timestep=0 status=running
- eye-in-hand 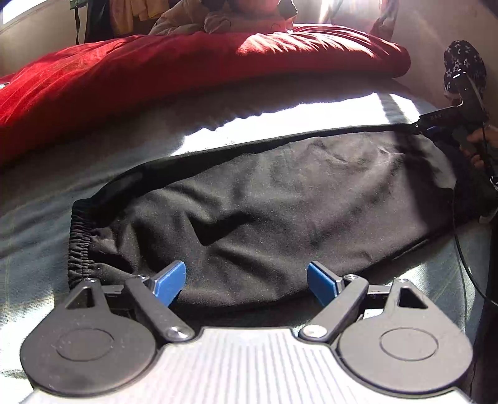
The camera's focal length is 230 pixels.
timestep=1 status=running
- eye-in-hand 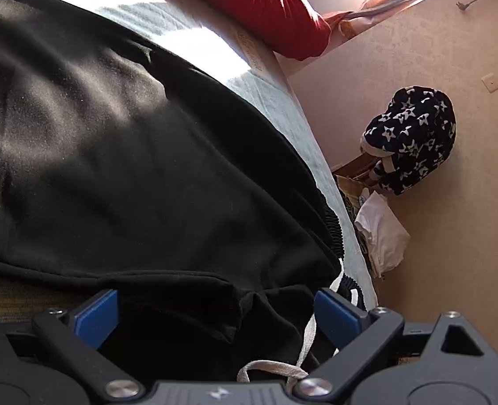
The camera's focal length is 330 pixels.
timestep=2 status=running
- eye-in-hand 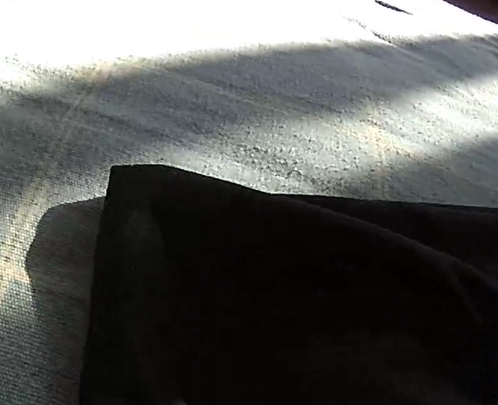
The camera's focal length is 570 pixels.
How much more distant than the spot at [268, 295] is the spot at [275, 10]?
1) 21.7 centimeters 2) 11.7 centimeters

1) 21.7 centimeters

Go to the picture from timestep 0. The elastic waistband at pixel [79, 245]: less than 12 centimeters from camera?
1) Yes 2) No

2) No

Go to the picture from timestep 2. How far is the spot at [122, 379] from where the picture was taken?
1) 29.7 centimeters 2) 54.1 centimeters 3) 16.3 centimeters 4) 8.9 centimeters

3) 16.3 centimeters

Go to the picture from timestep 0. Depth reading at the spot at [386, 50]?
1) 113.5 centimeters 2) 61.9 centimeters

2) 61.9 centimeters

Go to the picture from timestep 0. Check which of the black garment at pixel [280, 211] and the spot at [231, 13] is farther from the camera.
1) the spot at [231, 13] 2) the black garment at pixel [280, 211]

1) the spot at [231, 13]

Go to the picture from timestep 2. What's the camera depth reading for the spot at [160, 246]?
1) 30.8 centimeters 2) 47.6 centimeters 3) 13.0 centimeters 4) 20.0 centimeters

4) 20.0 centimeters

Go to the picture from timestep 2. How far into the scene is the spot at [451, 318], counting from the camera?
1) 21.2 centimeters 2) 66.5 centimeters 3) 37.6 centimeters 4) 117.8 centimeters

1) 21.2 centimeters

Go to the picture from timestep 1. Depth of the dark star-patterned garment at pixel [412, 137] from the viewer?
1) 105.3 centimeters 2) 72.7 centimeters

1) 105.3 centimeters

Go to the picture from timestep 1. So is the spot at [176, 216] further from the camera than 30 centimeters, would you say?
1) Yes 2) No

2) No

